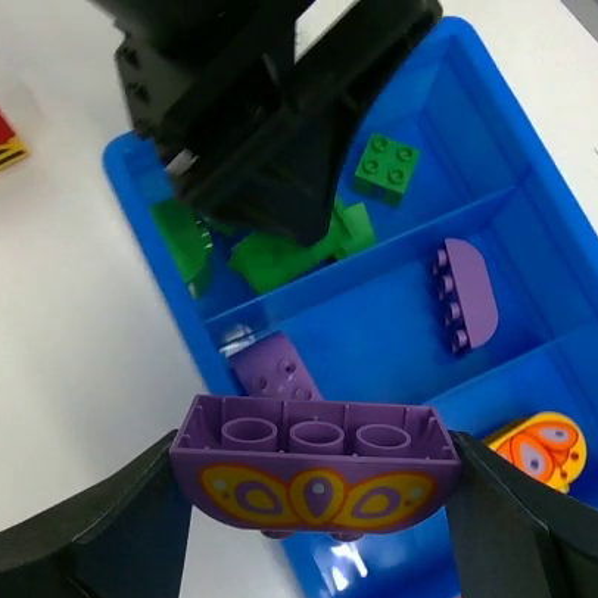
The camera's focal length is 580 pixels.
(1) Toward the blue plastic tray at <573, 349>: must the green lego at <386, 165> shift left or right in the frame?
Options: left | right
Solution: right
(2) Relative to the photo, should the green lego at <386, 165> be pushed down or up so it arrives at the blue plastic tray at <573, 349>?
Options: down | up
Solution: down
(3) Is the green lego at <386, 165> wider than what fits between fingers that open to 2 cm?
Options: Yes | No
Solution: Yes
